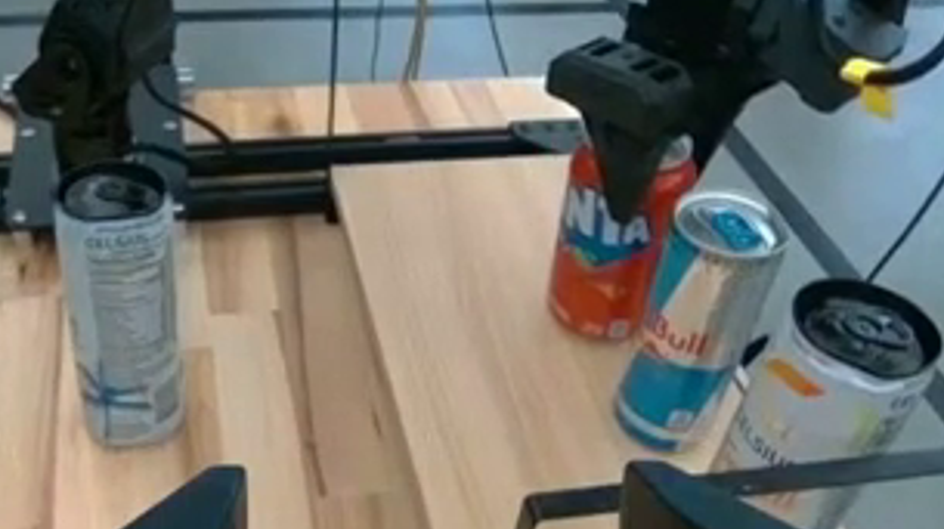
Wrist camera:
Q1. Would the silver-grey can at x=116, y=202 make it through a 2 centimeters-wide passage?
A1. No.

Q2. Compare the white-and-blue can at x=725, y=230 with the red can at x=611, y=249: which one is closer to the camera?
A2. The white-and-blue can.

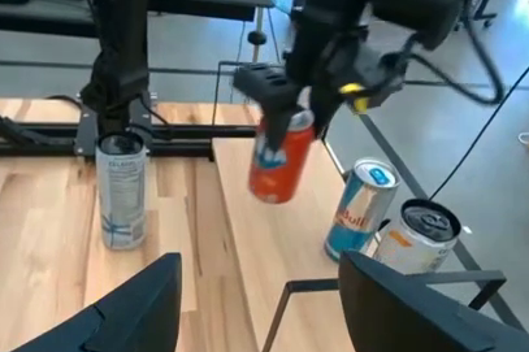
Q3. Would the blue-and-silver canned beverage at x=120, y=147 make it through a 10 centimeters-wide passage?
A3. Yes.

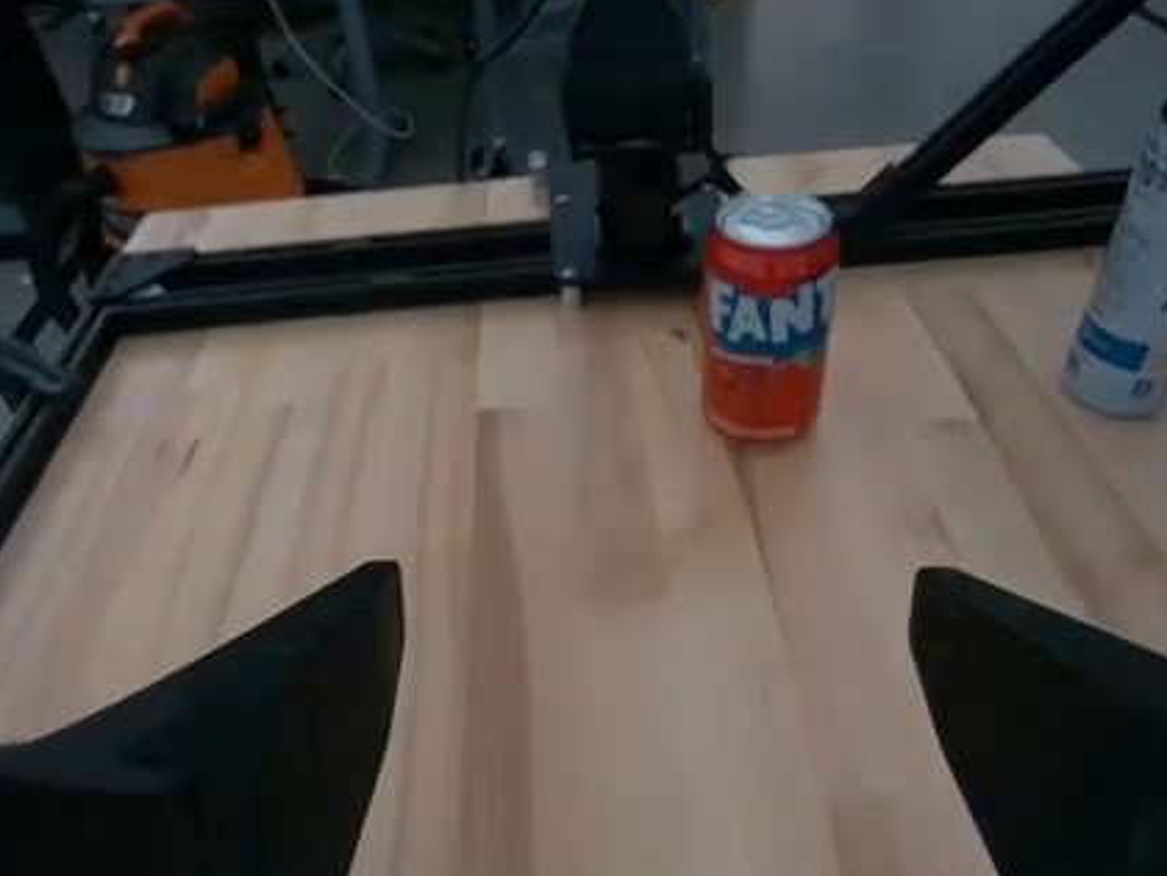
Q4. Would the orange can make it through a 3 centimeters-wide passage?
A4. No.

